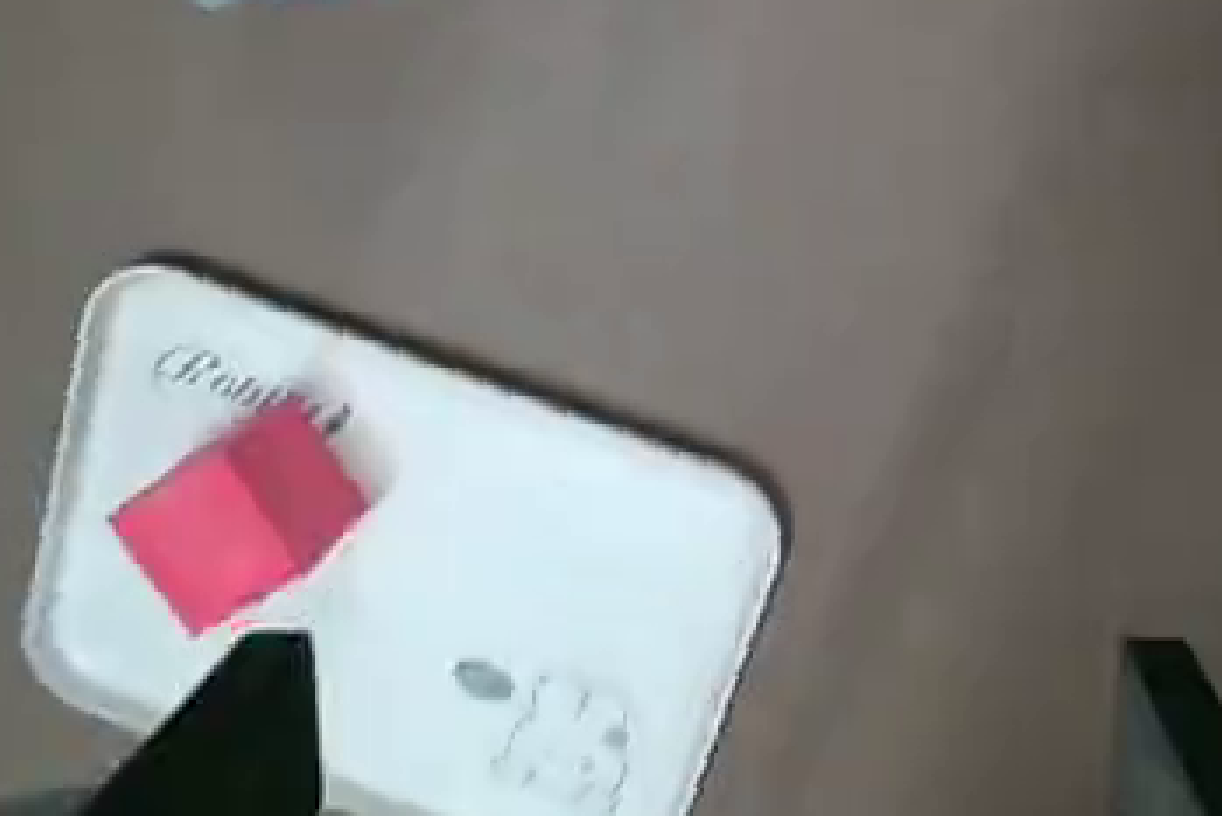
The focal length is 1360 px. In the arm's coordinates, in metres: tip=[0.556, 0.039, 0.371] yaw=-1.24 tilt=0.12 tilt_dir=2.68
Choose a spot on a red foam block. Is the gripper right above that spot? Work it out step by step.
Red foam block: pixel (239, 520)
Going straight down, the gripper lands at: (878, 146)
Offset right in the image ≈ -0.239 m
Offset up in the image ≈ -0.136 m
Image right, in the arm's axes = (cos(yaw), sin(yaw)) = (cos(-1.24), sin(-1.24)) = (0.325, -0.946)
Image up, in the arm's axes = (-sin(yaw), cos(yaw)) = (0.946, 0.325)
Move = offset right * image right + offset up * image up = -0.239 * (0.325, -0.946) + (-0.136) * (0.946, 0.325) = (-0.206, 0.182) m
New position = tip + move = (0.556, 0.039) + (-0.206, 0.182) = (0.350, 0.221) m
Length of the move = sqrt((-0.206)^2 + 0.182^2) = 0.275 m
Lined up (within 0.02 m)? 0.275 >= 0.02, so no
